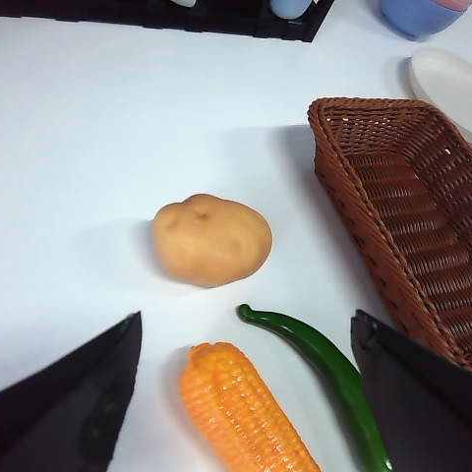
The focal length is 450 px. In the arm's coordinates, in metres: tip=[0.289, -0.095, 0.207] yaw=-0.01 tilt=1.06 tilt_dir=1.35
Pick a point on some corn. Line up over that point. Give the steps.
Corn: at (230, 403)
Where the gripper would land: (143, 460)
Offset right in the image ~ 0.038 m
Offset up in the image ~ 0.020 m
Image right, in the arm's axes = (cos(yaw), sin(yaw)) = (cos(-0.01), sin(-0.01)) = (1.000, -0.010)
Image up, in the arm's axes = (-sin(yaw), cos(yaw)) = (0.010, 1.000)
Move = offset right * image right + offset up * image up = 0.038 * (1.000, -0.010) + 0.020 * (0.010, 1.000) = (0.038, 0.020) m
Goal = tip + move = (0.289, -0.095) + (0.038, 0.020) = (0.327, -0.075) m
Distance to move = sqrt(0.038**2 + 0.020**2) = 0.043 m
Lined up to begin with (within 0.02 m)? 0.043 >= 0.02, so no
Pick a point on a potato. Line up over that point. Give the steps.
Potato: at (212, 241)
Where the gripper would land: (143, 460)
Offset right in the image ~ 0.019 m
Offset up in the image ~ 0.121 m
Image right, in the arm's axes = (cos(yaw), sin(yaw)) = (cos(-0.01), sin(-0.01)) = (1.000, -0.010)
Image up, in the arm's axes = (-sin(yaw), cos(yaw)) = (0.010, 1.000)
Move = offset right * image right + offset up * image up = 0.019 * (1.000, -0.010) + 0.121 * (0.010, 1.000) = (0.020, 0.121) m
Goal = tip + move = (0.289, -0.095) + (0.020, 0.121) = (0.309, 0.026) m
Distance to move = sqrt(0.020**2 + 0.121**2) = 0.123 m
Lined up to begin with (within 0.02 m)? 0.123 >= 0.02, so no
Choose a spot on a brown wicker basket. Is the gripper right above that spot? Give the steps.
Brown wicker basket: at (459, 267)
Where the gripper would land: (143, 460)
Offset right in the image ~ 0.273 m
Offset up in the image ~ 0.179 m
Image right, in the arm's axes = (cos(yaw), sin(yaw)) = (cos(-0.01), sin(-0.01)) = (1.000, -0.010)
Image up, in the arm's axes = (-sin(yaw), cos(yaw)) = (0.010, 1.000)
Move = offset right * image right + offset up * image up = 0.273 * (1.000, -0.010) + 0.179 * (0.010, 1.000) = (0.275, 0.176) m
Goal = tip + move = (0.289, -0.095) + (0.275, 0.176) = (0.564, 0.081) m
Distance to move = sqrt(0.275**2 + 0.176**2) = 0.326 m
Lined up (within 0.02 m)? 0.326 >= 0.02, so no
